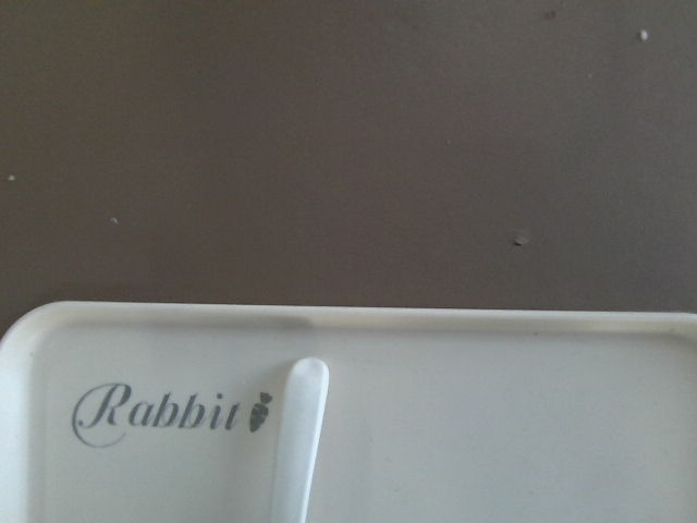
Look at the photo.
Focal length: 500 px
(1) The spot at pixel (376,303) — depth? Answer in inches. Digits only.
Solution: 9
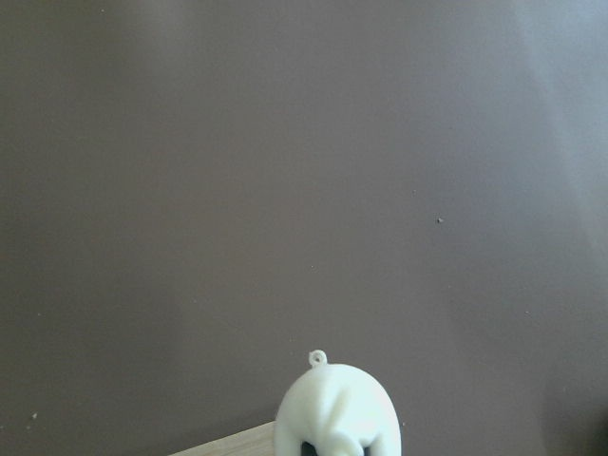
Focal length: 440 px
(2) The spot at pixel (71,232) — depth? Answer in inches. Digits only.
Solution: 10
